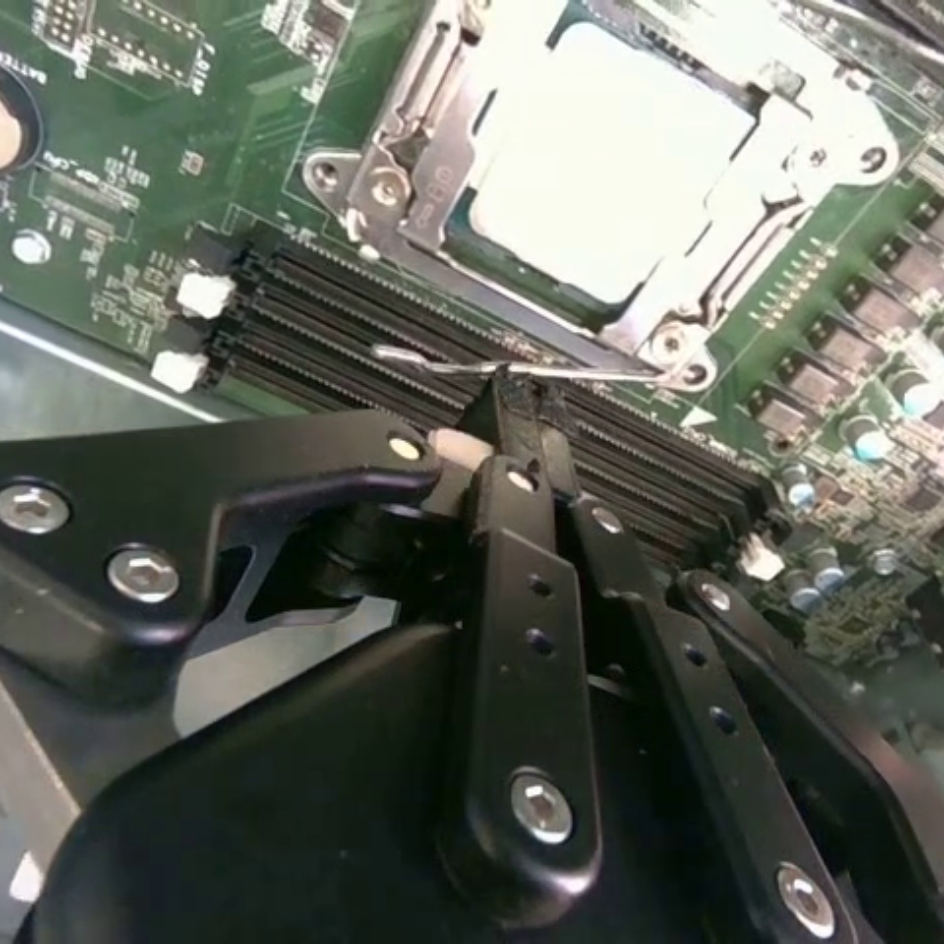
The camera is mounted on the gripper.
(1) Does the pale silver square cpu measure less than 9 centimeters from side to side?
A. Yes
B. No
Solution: A
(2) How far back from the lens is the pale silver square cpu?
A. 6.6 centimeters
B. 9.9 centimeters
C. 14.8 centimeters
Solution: C
